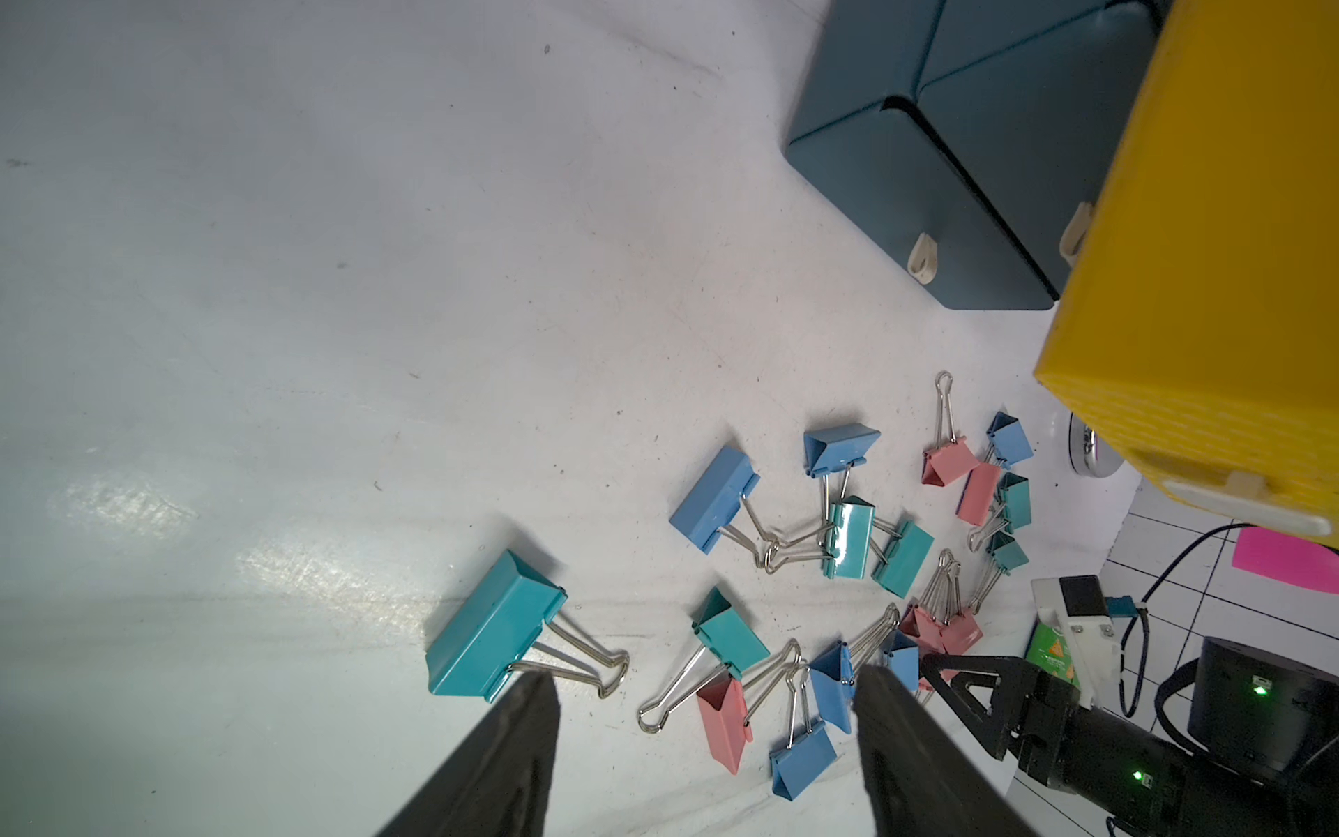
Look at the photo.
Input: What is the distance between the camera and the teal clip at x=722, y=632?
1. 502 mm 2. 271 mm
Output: 2.
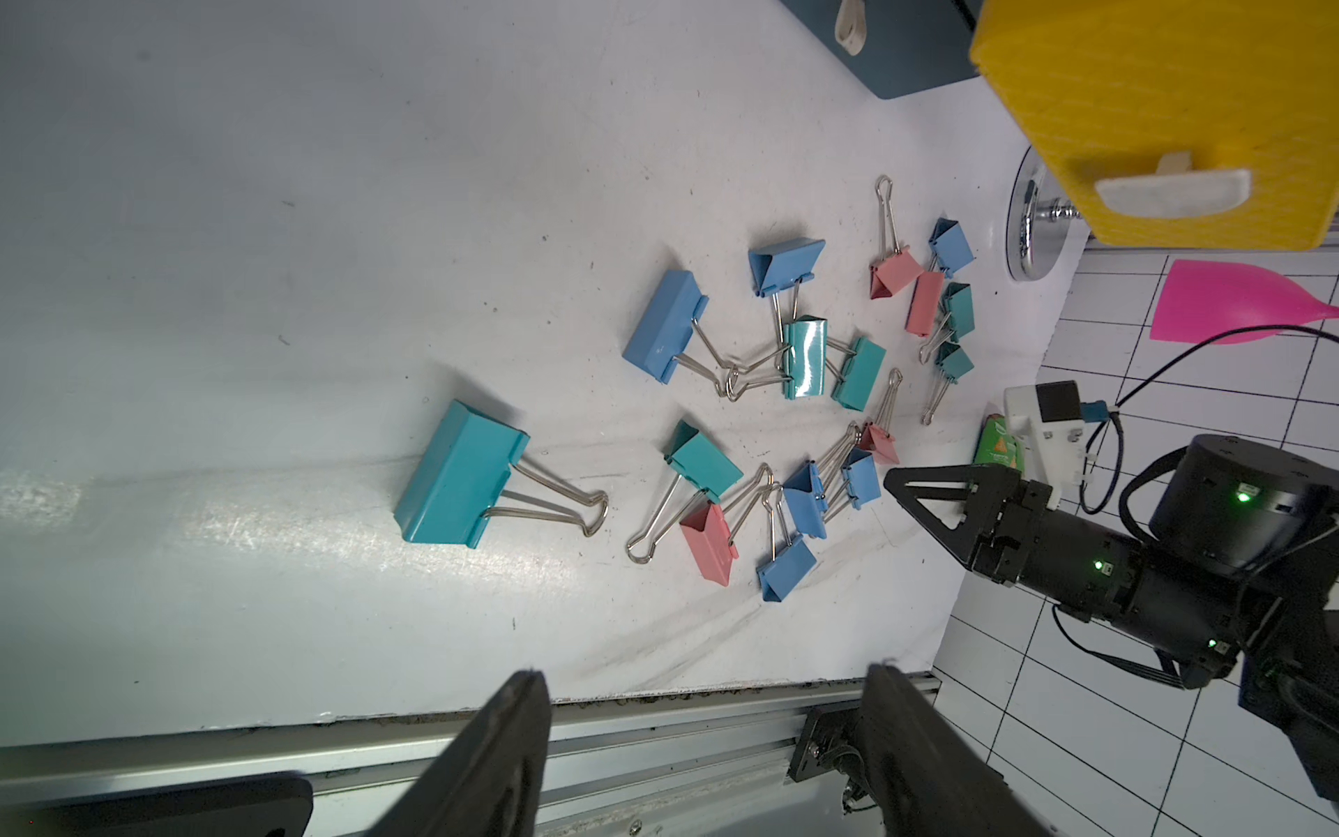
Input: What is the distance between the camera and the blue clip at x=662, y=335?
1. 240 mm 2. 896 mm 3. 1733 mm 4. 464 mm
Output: 1.
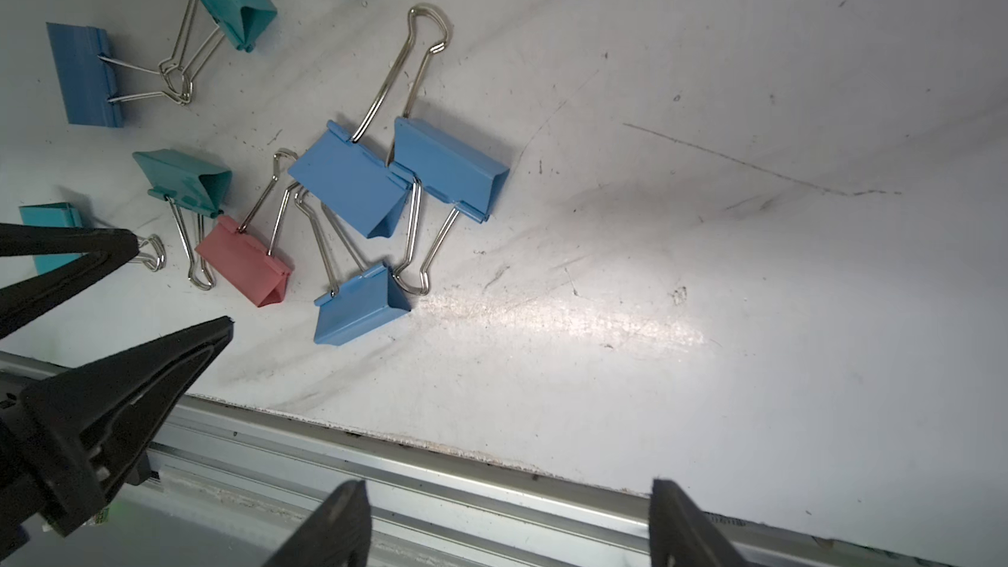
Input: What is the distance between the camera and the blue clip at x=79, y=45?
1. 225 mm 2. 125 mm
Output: 1.
